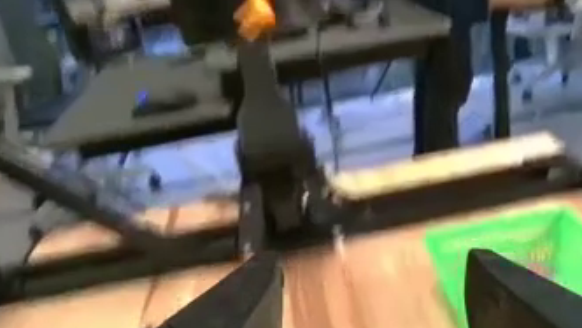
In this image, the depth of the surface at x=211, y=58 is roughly 132.4 centimetres.
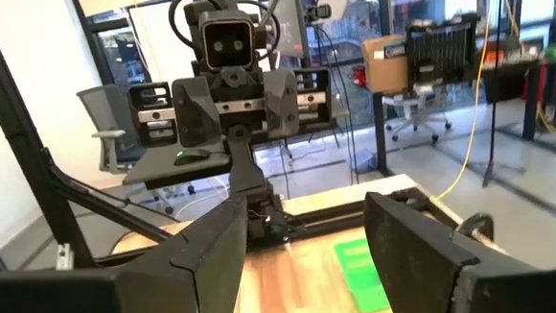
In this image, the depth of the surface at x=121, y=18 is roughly 316.7 centimetres.
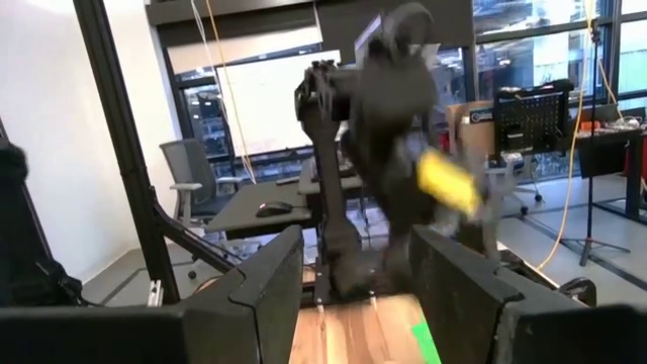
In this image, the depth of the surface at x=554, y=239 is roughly 251.7 centimetres.
